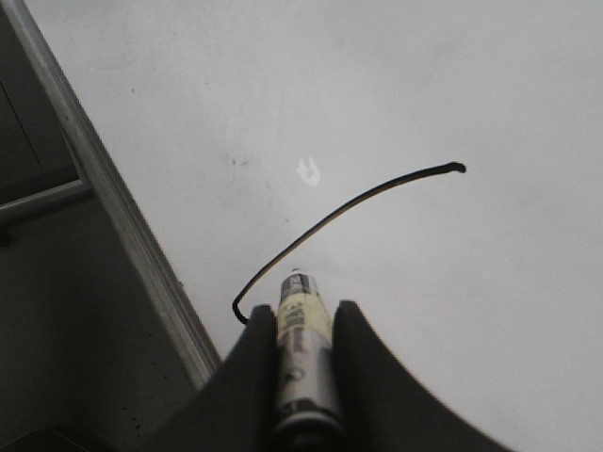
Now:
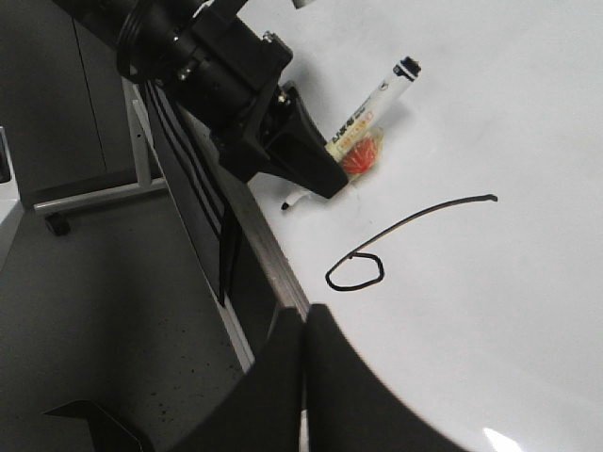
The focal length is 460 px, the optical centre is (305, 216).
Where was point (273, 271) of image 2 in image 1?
[163, 304]
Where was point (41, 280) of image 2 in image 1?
out of view
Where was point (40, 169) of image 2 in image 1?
out of view
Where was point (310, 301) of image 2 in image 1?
[215, 345]
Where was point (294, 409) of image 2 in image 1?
on the gripper
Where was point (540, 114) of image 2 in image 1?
[518, 26]
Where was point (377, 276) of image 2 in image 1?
hidden
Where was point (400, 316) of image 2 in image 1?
hidden
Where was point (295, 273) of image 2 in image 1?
[192, 304]
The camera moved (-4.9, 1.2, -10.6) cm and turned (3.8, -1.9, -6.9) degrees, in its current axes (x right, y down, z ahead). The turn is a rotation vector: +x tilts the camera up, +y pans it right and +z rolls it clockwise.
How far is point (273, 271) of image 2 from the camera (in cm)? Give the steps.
Match in image 1: (163, 304)
Lens distortion: small
Corrected for the turn = (163, 304) rotated by (-3.8, 1.9, 6.9) degrees = (166, 318)
Disparity in x = 166 − 273 = -107 px
Pixels from centre = 166 − 305 = -139 px
Depth = (focal length × move right − pixels from centre × move ahead) / disparity = (460 × (-4.9) − (-139) × (-10.6)) / (-107) = (-2254 − 1473.4) / (-107) = -3727.4 / (-107) = 34.8 cm
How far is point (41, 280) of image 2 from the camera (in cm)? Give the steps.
Match in image 1: out of view, so can't triangulate
Estimated depth ≈ 122.7 cm
